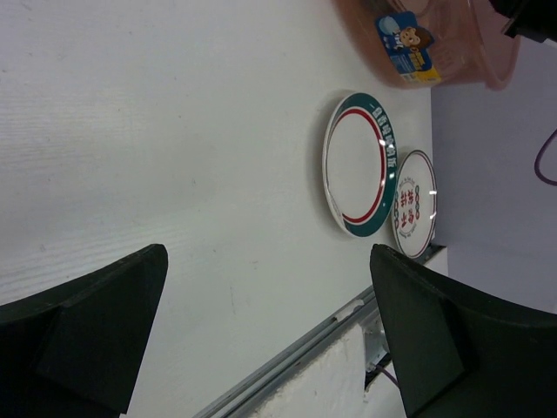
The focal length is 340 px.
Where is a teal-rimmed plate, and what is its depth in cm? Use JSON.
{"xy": [360, 165], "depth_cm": 48.7}
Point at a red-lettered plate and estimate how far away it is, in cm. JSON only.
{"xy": [416, 205], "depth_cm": 65.3}
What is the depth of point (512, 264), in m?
0.715
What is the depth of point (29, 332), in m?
0.069
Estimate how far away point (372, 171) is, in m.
0.511
